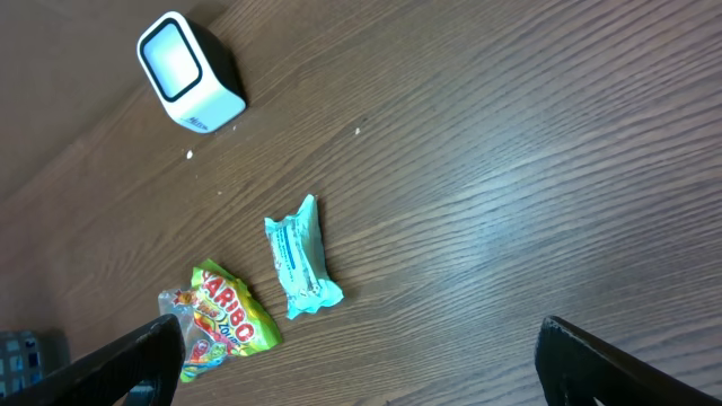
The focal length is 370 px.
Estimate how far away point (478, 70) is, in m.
0.356
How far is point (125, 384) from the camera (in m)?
0.074
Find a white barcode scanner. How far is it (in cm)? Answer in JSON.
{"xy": [186, 60], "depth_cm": 44.0}
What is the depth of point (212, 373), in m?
0.476
